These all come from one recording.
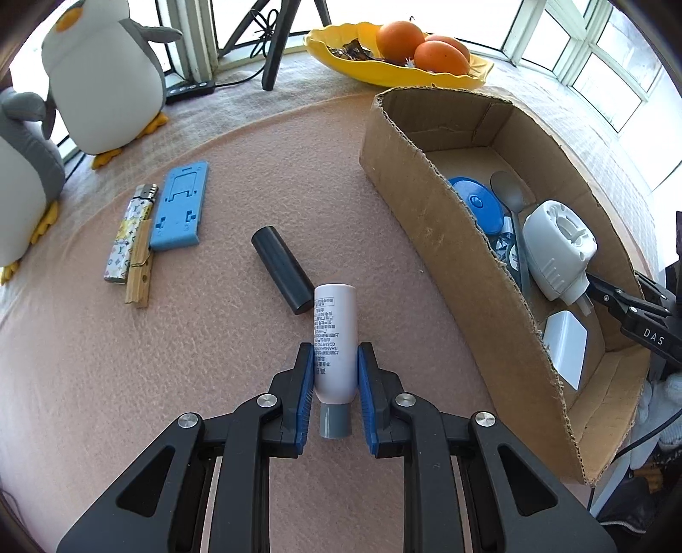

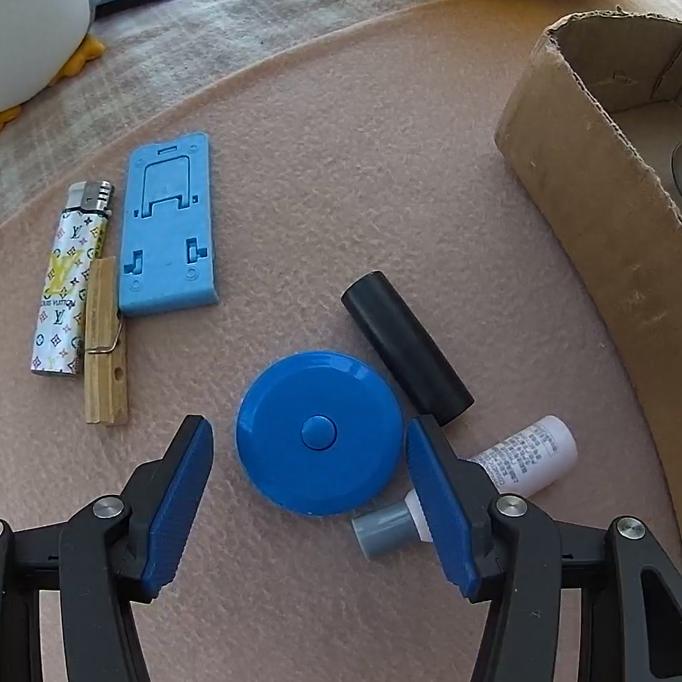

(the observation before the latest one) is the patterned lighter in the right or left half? left
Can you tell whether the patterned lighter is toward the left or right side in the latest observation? left
